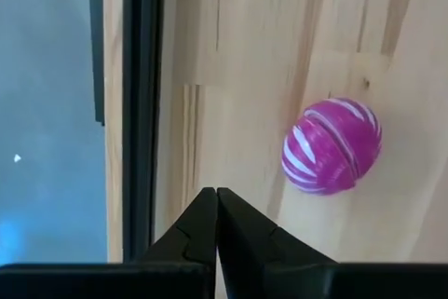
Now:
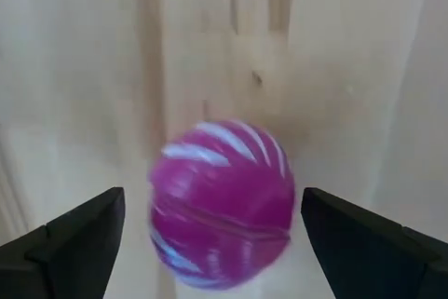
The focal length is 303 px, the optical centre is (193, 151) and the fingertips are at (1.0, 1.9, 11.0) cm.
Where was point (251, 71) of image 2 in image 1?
[363, 77]
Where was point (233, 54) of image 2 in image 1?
[353, 66]
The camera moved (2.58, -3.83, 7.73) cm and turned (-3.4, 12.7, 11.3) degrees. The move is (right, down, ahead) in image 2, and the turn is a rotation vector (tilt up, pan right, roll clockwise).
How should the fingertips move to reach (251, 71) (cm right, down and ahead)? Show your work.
Match in image 1: (363, 77)
Lens distortion: small
Corrected for the turn = (363, 77) rotated by (3.4, -12.7, -11.3) degrees = (268, 41)
Shift in y = 41 - 71 = -30 px
Pixels from centre = 41 - 151 = -110 px
Depth = (focal length × move down - pixels from centre × move ahead) / shift = (303 × (-3.83) - (-110) × 7.73) / (-30) = (-1160.49 - (-850.3)) / (-30) = -310.19 / (-30) = 10.3 cm
Right of the camera = (x - centre x) × depth / focal length = (251 - 193) × 10.3 / 303 = 2.0 cm
Down from the camera = (y - centre y) × depth / focal length = (71 - 151) × 10.3 / 303 = -2.7 cm
Offset = (right, down, depth) - fingertips = (2.0, -2.7, 10.3) - (1.0, 1.9, 11.0) = (1.0, -4.6, -0.7) cm
Between the fingers? no
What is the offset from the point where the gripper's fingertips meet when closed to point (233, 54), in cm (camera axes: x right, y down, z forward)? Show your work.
Match in image 1: (353, 66)
Lens distortion: small, but there's too little parallax to triangulate reliably
Depth by eye ≈ 10.0 cm
Right of the camera = (x - centre x) × depth / focal length = (233 - 193) × 10.0 / 303 = 1.3 cm
Down from the camera = (y - centre y) × depth / focal length = (54 - 151) × 10.0 / 303 = -3.2 cm
Offset = (right, down, depth) - fingertips = (1.3, -3.2, 10.0) - (1.0, 1.9, 11.0) = (0.3, -5.1, -1.0) cm
Between the fingers? no
